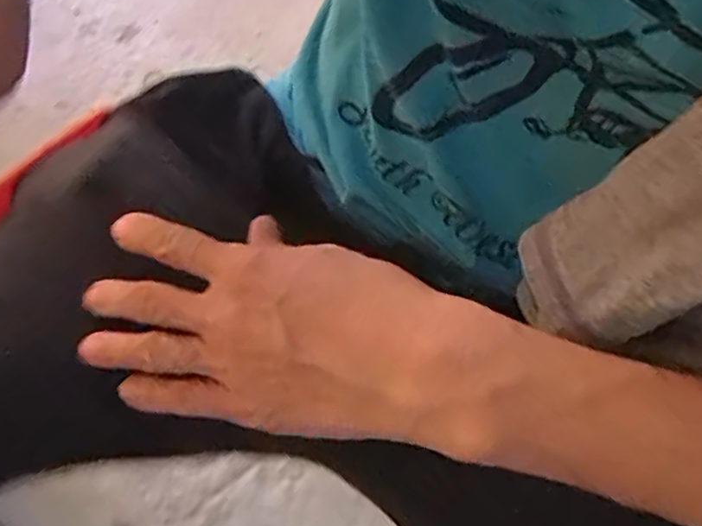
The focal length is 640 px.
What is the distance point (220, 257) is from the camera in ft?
0.886

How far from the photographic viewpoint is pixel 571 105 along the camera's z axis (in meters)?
0.307

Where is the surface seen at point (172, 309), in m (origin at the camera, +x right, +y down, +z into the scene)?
(-0.080, 0.021, 0.276)

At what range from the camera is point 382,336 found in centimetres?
24.8

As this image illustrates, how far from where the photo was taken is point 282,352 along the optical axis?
0.829 feet

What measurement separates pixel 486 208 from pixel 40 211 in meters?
0.253

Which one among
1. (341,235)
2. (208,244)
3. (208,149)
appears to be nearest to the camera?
(208,244)

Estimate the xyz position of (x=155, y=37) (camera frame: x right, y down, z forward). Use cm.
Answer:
(-32.9, -37.9, 100.5)

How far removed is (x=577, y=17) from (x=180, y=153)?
245 millimetres

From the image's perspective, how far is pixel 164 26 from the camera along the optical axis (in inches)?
40.10

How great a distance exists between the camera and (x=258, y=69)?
3.485 ft

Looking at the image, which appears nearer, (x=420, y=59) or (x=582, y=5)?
(x=582, y=5)

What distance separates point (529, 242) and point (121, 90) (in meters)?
0.856

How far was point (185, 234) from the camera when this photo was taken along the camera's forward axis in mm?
284

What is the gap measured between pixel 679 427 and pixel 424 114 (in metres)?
0.176

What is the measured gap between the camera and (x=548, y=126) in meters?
0.321

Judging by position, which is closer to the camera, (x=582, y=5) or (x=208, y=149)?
(x=582, y=5)

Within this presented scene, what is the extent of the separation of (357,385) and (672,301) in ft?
0.371

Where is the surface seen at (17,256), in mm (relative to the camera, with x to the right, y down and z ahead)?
(-198, -3, 353)

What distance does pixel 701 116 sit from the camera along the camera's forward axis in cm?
22.4

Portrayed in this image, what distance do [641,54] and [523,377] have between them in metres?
0.127

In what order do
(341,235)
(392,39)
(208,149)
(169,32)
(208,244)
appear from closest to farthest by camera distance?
(208,244)
(392,39)
(208,149)
(341,235)
(169,32)

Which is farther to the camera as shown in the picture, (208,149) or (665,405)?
(208,149)
